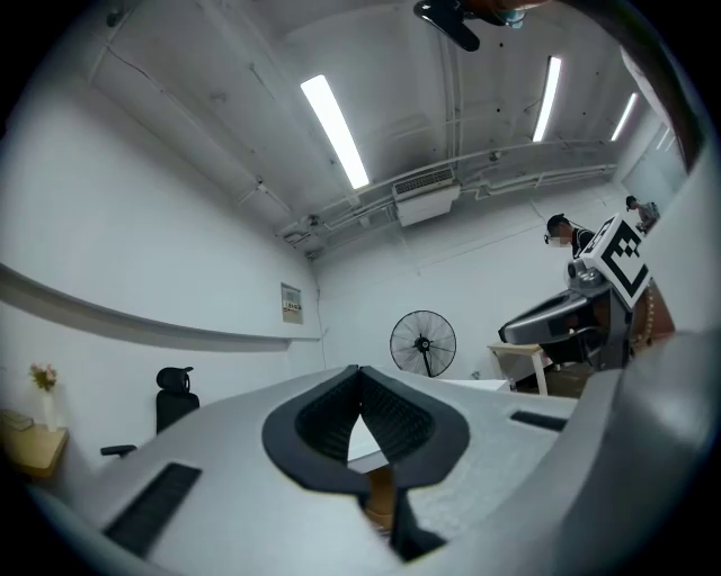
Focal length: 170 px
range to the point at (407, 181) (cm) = 200.0
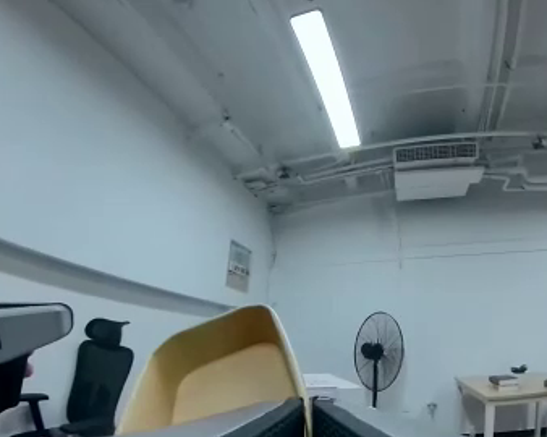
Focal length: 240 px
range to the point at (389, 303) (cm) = 249.4
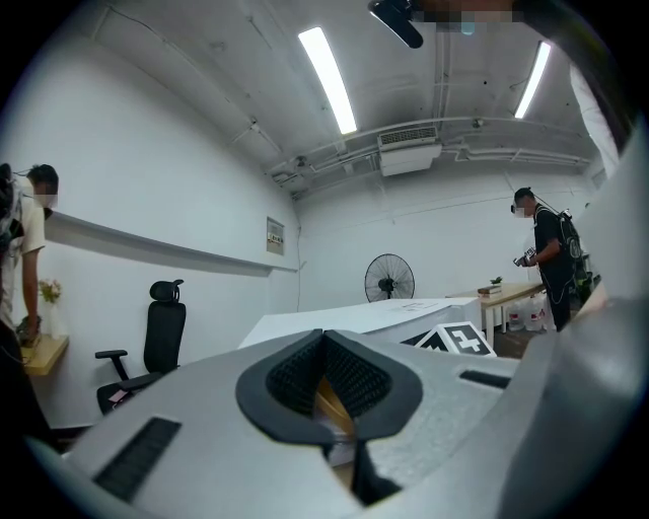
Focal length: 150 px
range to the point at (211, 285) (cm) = 134.5
